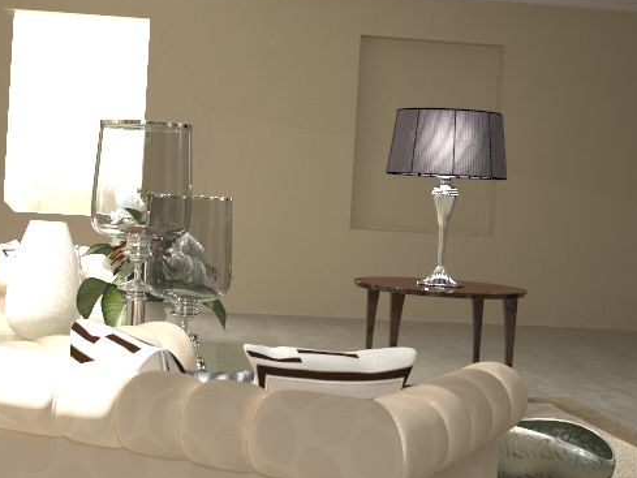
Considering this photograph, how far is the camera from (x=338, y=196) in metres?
7.92

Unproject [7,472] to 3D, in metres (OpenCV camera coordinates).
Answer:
(-0.52, 0.39, 1.91)

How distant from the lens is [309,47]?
25.7ft

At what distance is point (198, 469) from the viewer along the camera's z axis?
5.77ft

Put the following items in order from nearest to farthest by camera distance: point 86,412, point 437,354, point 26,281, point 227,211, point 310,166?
point 86,412 < point 227,211 < point 26,281 < point 437,354 < point 310,166

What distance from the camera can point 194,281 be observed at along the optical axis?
118 inches

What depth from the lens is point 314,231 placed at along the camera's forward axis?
7.90 meters

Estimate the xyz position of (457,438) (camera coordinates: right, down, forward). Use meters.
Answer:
(0.21, 0.30, 1.76)

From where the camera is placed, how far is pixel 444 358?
20.4ft

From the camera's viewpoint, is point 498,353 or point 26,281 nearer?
point 26,281

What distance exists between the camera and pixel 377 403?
1.64 meters

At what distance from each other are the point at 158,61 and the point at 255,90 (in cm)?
69

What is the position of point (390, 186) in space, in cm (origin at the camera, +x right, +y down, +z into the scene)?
(50, -37, 812)

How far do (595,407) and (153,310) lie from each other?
90.4 inches

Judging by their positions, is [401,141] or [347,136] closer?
[401,141]

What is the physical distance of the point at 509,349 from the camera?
4442 millimetres

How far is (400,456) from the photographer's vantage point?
156 cm

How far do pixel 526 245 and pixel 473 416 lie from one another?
21.1 feet

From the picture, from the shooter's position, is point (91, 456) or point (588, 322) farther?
point (588, 322)

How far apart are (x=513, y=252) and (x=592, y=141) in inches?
37.9

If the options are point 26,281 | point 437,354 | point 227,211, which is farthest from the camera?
point 437,354

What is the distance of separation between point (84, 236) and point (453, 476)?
5980 mm

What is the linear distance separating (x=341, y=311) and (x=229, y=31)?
2057 mm
